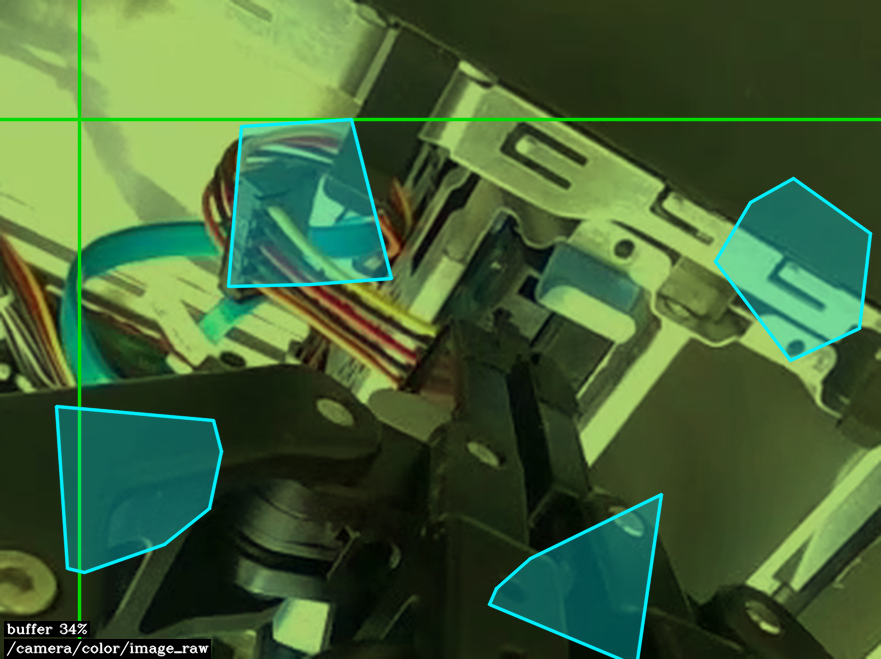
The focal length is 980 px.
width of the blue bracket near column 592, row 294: 1.1 cm
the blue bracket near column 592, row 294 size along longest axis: 1.7 cm
